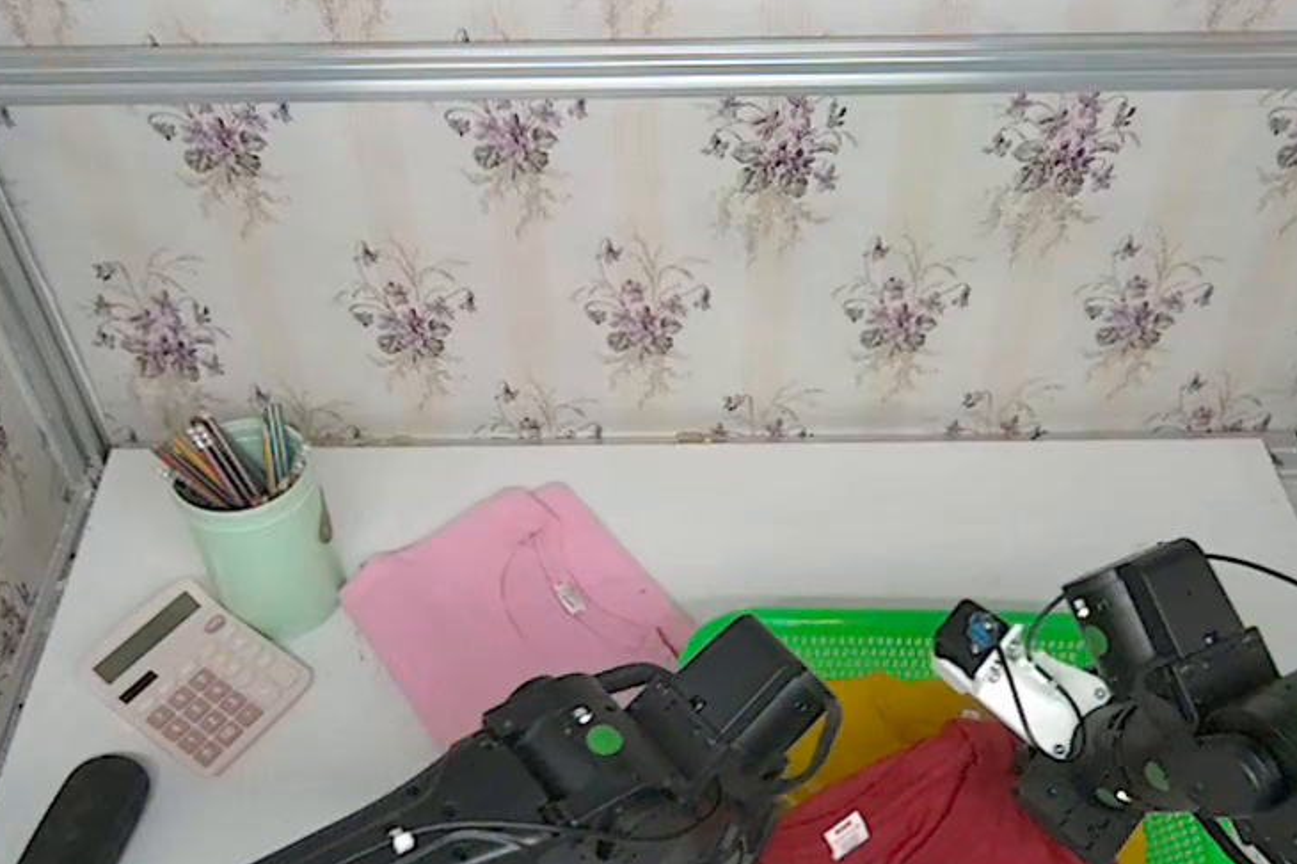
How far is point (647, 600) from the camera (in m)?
1.103
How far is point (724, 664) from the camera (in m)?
0.594
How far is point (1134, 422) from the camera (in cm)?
126.9
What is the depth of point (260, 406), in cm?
123.4
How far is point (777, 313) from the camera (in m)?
1.172
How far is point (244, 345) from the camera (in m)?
1.190
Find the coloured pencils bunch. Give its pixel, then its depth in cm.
(208, 466), 102.5 cm
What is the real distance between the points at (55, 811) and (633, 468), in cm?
58.0
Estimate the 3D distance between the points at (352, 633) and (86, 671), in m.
0.207
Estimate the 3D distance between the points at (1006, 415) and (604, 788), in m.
0.852
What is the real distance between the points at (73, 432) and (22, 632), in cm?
19.5
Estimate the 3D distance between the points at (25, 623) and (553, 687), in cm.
79.6
